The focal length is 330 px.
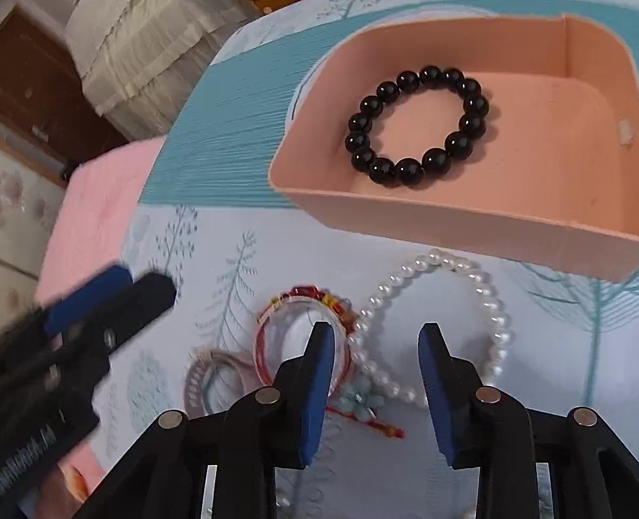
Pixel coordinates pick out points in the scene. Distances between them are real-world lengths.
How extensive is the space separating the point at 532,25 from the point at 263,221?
0.212 m

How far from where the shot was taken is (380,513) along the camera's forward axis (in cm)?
12.5

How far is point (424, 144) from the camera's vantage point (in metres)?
0.175

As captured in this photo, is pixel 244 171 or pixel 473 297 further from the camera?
pixel 244 171

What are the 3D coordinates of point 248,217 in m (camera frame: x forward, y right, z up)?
(0.237, -0.052, 0.030)

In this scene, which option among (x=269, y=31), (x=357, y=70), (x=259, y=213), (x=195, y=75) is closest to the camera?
(x=357, y=70)

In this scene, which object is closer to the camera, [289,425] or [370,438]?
[289,425]

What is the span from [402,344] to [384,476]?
0.068 m

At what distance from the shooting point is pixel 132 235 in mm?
352

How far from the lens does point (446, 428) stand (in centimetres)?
6.9

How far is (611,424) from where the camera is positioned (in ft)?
0.274

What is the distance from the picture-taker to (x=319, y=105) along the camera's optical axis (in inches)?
7.45

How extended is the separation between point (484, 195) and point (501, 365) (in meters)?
0.083

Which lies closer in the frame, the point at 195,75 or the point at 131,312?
the point at 131,312

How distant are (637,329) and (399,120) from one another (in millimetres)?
179

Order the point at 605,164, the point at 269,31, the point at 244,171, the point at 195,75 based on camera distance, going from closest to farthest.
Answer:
the point at 605,164, the point at 244,171, the point at 269,31, the point at 195,75

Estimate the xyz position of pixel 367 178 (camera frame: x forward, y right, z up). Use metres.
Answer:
(0.188, 0.028, 0.048)

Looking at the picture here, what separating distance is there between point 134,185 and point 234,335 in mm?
735

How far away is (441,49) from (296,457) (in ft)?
0.706

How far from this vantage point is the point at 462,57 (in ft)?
0.530

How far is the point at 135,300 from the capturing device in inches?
4.69

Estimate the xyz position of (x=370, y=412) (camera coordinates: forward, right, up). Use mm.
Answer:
(146, 22, -74)

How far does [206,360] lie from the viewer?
0.211 m
